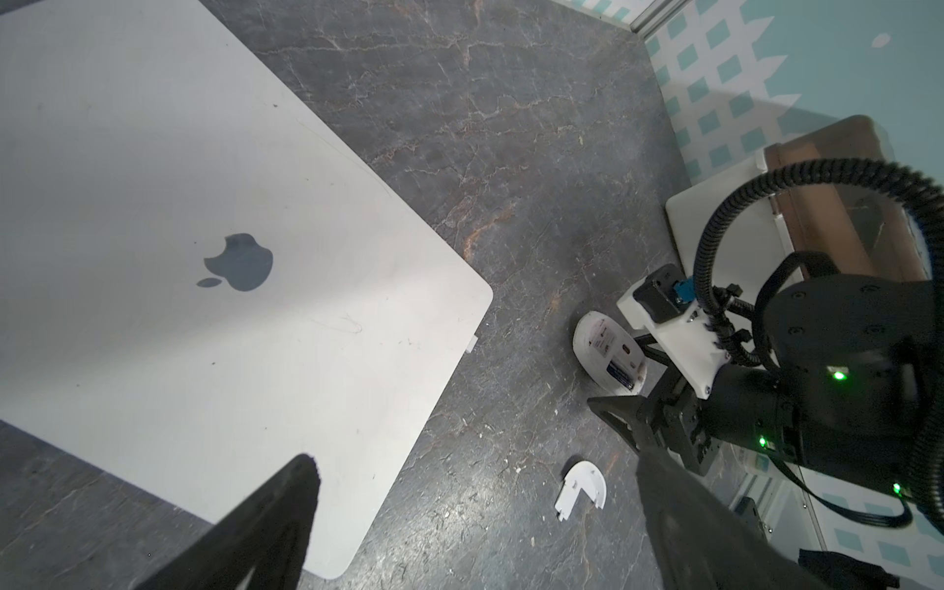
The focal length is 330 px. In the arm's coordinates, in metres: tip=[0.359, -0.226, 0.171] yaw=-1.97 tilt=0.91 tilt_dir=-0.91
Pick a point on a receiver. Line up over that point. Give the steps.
Receiver: at (473, 343)
Spot straight below the gripper: (357, 428)
Gap right in the image ≈ 0.092 m
Gap up in the image ≈ 0.059 m
Image right, in the arm's axes = (cos(yaw), sin(yaw)) = (cos(-1.97), sin(-1.97)) = (-0.389, -0.921)
Image up, in the arm's axes = (-sin(yaw), cos(yaw)) = (0.921, -0.389)
Move = gap right × image right + gap up × image up = 0.092 × (-0.389, -0.921) + 0.059 × (0.921, -0.389) = (0.019, -0.108) m
New position = tip + move = (0.359, -0.226) + (0.019, -0.108) = (0.378, -0.334) m
Length of the move = √(0.019² + (-0.108)²) = 0.110 m
Already lined up (within 0.02 m)? 0.110 ≥ 0.02, so no
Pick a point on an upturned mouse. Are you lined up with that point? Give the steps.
Upturned mouse: at (607, 352)
Spot straight below the gripper: (357, 428)
Gap right in the image ≈ 0.246 m
Gap up in the image ≈ 0.058 m
Image right, in the arm's axes = (cos(yaw), sin(yaw)) = (cos(-1.97), sin(-1.97)) = (-0.389, -0.921)
Image up, in the arm's axes = (-sin(yaw), cos(yaw)) = (0.921, -0.389)
Move = gap right × image right + gap up × image up = 0.246 × (-0.389, -0.921) + 0.058 × (0.921, -0.389) = (-0.042, -0.249) m
New position = tip + move = (0.359, -0.226) + (-0.042, -0.249) = (0.317, -0.475) m
Length of the move = √((-0.042)² + (-0.249)²) = 0.253 m
Lined up (within 0.02 m)? 0.253 ≥ 0.02, so no
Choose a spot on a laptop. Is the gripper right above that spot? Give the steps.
Laptop: at (204, 204)
Spot straight below the gripper: (357, 428)
Gap right in the image ≈ -0.101 m
Gap up in the image ≈ 0.123 m
Image right, in the arm's axes = (cos(yaw), sin(yaw)) = (cos(-1.97), sin(-1.97)) = (-0.389, -0.921)
Image up, in the arm's axes = (-sin(yaw), cos(yaw)) = (0.921, -0.389)
Move = gap right × image right + gap up × image up = -0.101 × (-0.389, -0.921) + 0.123 × (0.921, -0.389) = (0.153, 0.045) m
New position = tip + move = (0.359, -0.226) + (0.153, 0.045) = (0.512, -0.181) m
Length of the move = √(0.153² + 0.045²) = 0.159 m
Lined up (within 0.02 m)? 0.159 ≥ 0.02, so no
